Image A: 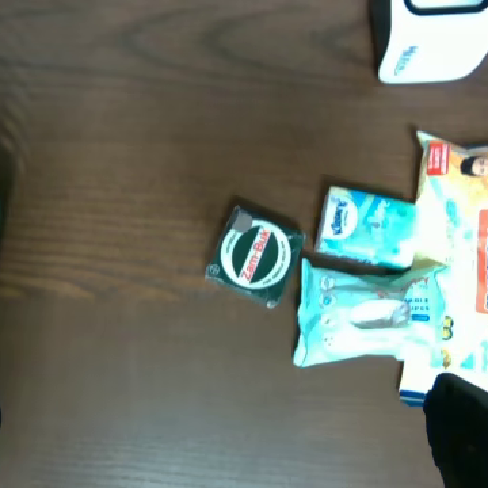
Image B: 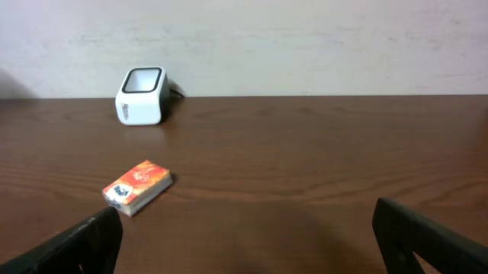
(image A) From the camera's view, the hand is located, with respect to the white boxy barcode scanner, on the left.
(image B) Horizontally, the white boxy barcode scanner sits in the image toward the left.
